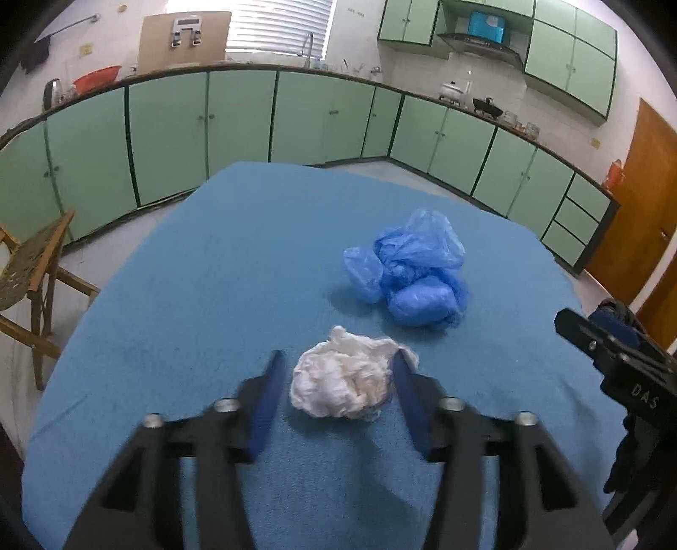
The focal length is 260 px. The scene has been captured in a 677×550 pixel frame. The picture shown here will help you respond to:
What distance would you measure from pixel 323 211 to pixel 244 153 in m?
1.389

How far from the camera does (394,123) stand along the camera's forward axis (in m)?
2.065

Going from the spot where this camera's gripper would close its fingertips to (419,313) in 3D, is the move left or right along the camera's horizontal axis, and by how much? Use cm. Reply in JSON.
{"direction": "right", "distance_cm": 5.5}

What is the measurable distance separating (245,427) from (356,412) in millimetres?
62

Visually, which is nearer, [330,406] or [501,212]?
[330,406]

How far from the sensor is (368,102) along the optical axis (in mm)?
1700

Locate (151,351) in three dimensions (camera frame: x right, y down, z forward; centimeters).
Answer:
(-12.3, 4.2, 13.5)

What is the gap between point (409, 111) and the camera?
1925mm

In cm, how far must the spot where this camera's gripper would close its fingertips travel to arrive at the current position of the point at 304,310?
6.2

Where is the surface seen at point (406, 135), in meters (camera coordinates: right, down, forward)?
(0.633, -1.430, 2.081)

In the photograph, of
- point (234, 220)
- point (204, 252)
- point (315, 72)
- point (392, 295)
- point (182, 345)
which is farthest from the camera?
point (315, 72)

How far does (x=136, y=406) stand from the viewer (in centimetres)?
10.6

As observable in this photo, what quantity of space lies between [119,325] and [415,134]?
251.0 cm

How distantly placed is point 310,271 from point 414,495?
0.180 m

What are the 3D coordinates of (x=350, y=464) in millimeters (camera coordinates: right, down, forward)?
(6, 92, 113)

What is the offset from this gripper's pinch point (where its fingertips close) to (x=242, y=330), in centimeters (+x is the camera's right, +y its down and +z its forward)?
(-6.4, -0.7, 3.2)

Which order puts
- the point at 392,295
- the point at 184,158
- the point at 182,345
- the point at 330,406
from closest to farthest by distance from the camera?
the point at 330,406
the point at 182,345
the point at 392,295
the point at 184,158

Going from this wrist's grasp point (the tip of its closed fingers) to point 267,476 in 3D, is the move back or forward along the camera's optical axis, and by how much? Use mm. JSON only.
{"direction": "back", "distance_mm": 29}

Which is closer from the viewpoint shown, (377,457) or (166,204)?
(377,457)

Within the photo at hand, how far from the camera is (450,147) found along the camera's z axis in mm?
1849

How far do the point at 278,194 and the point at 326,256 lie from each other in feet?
0.452

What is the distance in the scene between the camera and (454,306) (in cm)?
17.3

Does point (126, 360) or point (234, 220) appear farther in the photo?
point (234, 220)

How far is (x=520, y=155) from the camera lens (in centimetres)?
144.1

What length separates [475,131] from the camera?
5.306 feet

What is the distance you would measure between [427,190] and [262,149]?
1298 millimetres

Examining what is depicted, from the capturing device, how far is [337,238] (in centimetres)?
25.6
